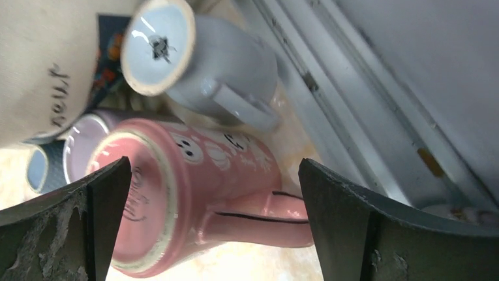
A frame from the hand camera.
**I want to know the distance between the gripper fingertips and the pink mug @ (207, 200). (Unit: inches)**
0.7

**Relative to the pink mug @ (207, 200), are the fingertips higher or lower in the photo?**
higher

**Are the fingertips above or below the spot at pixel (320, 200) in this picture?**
above

